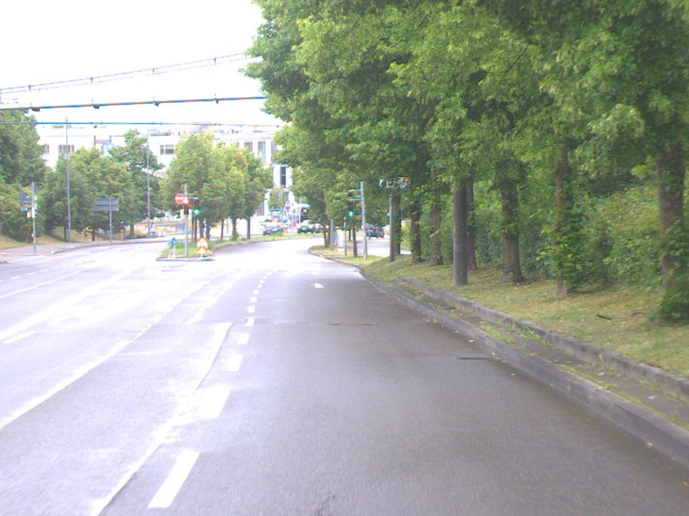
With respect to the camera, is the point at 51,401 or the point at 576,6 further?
the point at 576,6

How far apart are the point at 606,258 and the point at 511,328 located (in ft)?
15.4

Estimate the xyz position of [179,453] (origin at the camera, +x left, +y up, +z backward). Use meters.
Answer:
(1.13, -1.33, -15.10)

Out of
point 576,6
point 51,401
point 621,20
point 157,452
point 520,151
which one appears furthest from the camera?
point 520,151

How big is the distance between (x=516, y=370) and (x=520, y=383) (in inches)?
90.3

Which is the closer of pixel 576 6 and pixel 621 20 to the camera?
pixel 576 6

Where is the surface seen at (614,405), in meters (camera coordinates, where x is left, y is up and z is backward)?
(-2.31, -1.26, -18.88)

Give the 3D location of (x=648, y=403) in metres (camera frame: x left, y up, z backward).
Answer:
(-2.44, -1.16, -17.62)

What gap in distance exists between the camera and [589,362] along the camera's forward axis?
22.9 meters

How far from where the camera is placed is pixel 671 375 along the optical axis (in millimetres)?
18815

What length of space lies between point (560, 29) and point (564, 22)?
3.9 inches

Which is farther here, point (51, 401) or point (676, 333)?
point (676, 333)

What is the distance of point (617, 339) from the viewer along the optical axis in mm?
23256

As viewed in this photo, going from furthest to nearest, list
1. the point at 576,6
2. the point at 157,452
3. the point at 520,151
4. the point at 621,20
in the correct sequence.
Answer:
1. the point at 520,151
2. the point at 621,20
3. the point at 576,6
4. the point at 157,452

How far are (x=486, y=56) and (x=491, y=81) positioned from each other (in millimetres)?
7591

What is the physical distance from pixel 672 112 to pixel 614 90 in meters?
0.73

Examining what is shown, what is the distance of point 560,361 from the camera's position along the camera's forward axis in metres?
24.0

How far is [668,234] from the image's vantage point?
29.5 meters

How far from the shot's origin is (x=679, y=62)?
2186cm

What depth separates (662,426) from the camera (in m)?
15.9

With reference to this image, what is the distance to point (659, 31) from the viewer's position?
21691 mm

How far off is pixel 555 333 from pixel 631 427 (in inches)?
396

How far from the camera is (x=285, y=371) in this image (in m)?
24.0
